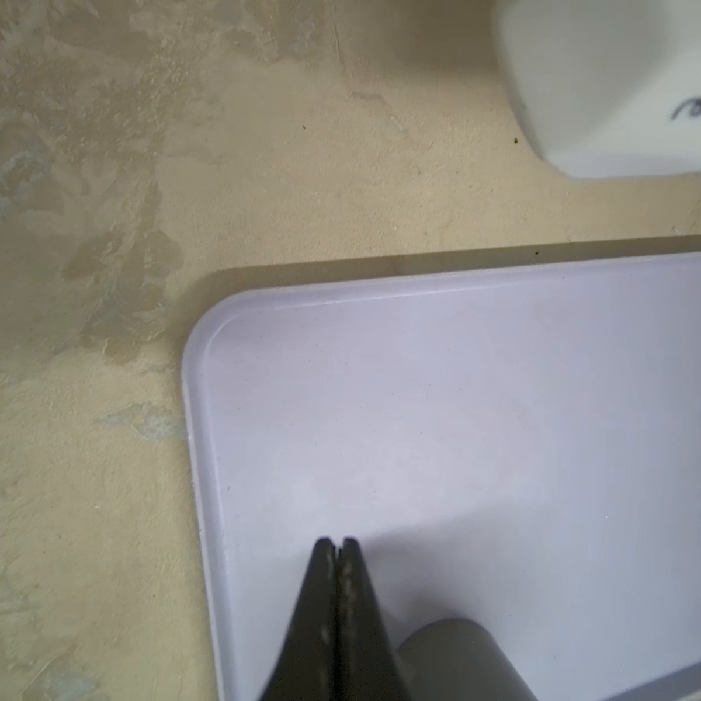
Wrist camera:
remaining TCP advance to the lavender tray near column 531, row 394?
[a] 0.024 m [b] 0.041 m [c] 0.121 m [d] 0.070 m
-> [c] 0.121 m
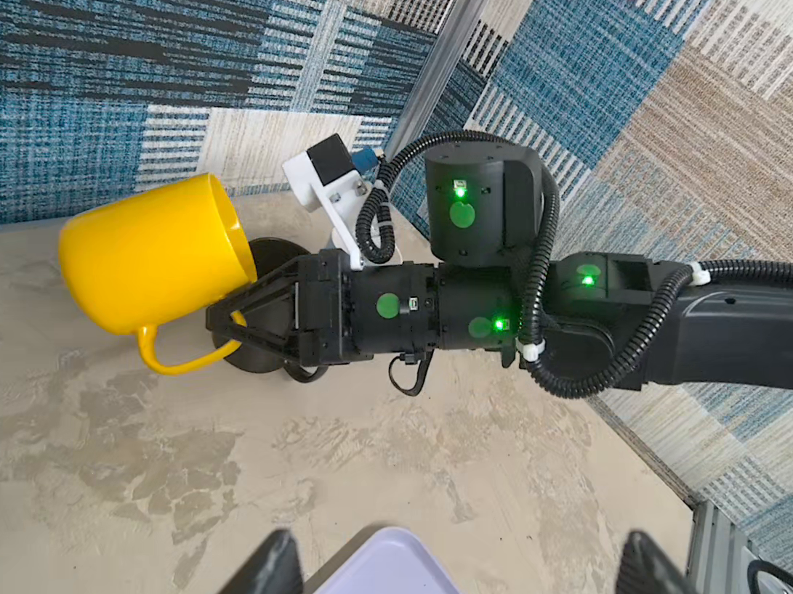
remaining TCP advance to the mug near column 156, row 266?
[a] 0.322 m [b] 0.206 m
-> [b] 0.206 m
